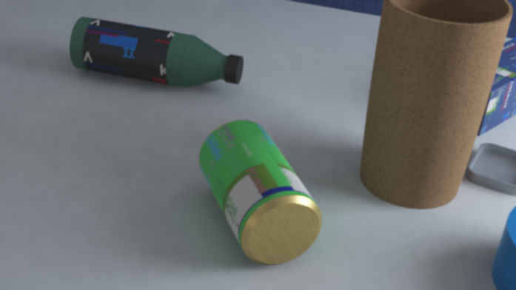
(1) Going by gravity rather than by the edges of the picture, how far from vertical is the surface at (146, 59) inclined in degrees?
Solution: About 16 deg
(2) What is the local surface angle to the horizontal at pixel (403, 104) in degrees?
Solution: About 89 deg
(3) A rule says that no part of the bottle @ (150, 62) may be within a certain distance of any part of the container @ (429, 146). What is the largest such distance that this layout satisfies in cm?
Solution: About 16.7 cm
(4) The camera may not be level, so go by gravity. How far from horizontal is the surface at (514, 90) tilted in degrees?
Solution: About 90 deg
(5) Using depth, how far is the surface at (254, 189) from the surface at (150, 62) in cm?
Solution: About 28.4 cm
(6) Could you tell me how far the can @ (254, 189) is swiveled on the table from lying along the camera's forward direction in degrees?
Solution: About 22 deg
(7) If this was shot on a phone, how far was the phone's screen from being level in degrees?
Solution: About 58 deg
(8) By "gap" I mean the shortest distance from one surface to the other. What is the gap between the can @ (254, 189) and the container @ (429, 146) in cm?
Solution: About 8.0 cm
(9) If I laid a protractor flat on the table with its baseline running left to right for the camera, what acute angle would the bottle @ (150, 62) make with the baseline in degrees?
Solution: About 14 deg
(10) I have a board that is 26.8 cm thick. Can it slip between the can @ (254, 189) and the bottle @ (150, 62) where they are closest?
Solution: No
